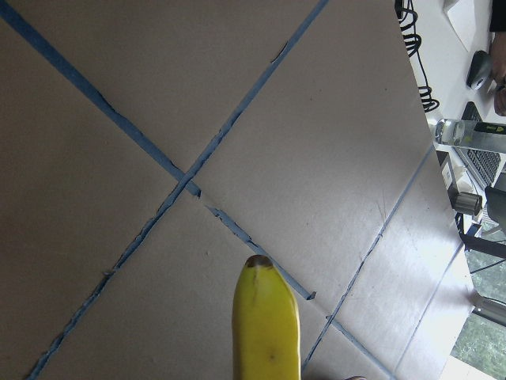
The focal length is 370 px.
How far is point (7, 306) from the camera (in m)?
0.281
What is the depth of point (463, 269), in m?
1.073
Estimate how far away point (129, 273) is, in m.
0.344
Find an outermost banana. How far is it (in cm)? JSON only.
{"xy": [266, 334], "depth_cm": 17.3}
